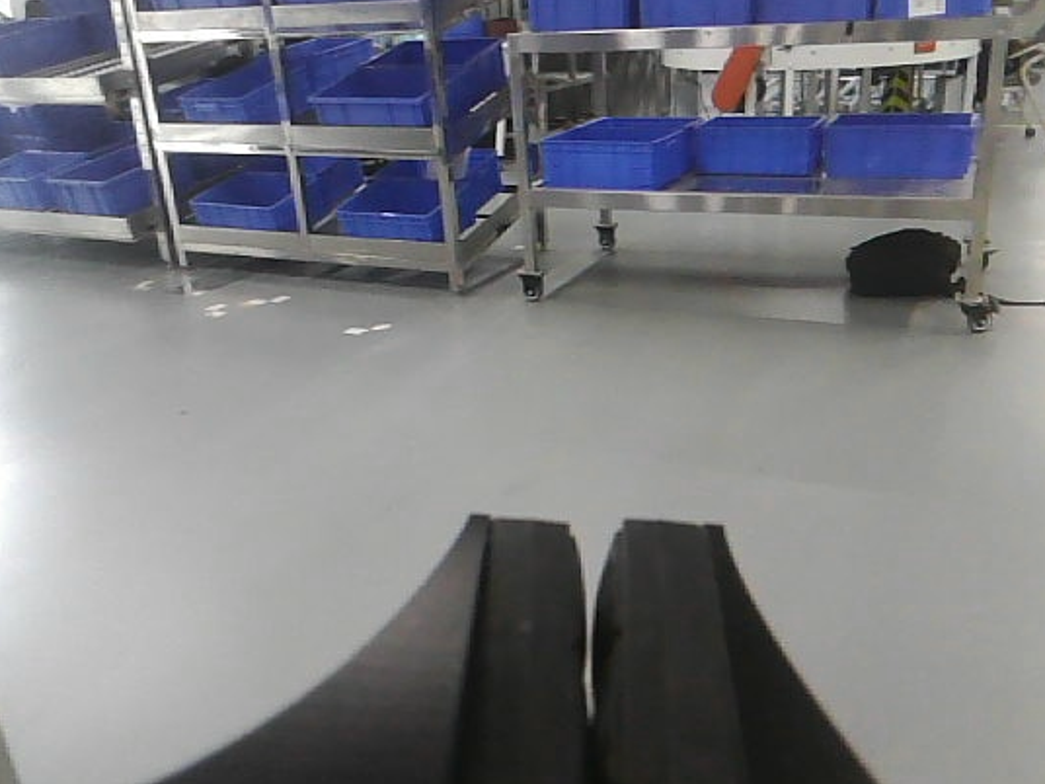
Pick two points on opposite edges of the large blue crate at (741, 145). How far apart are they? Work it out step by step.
Physical size ≈ 39.1 cm
Edges: (696, 145), (821, 145)
Size in the image = 821 − 696 = 125 px
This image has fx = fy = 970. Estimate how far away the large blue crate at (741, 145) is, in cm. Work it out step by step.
Depth = focal length × physical size / size in the image = 970 × 39.1 / 125 = 303.4 cm
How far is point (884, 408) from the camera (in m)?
2.262
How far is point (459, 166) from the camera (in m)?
3.189
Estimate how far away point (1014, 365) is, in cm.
246.2
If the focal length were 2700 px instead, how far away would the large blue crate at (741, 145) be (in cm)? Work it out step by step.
Depth = focal length × physical size / size in the image = 2700 × 39.1 / 125 = 844.6 cm
